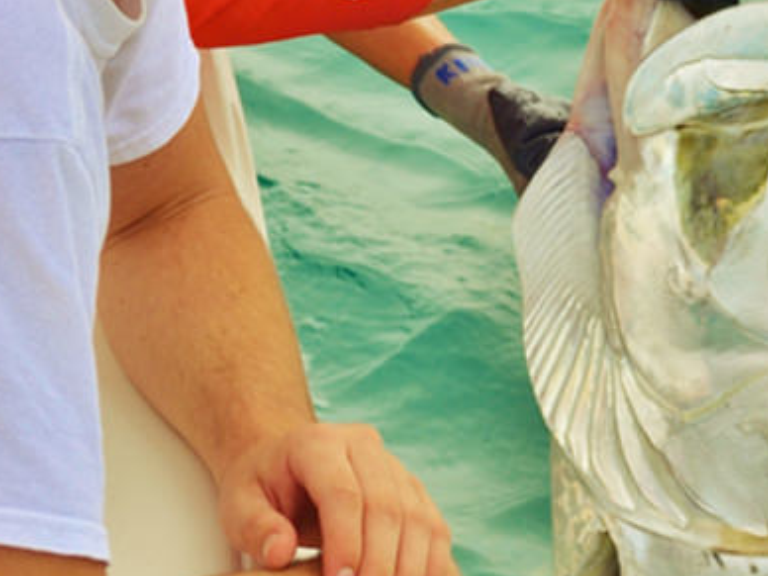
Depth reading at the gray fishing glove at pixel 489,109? 1.63 meters
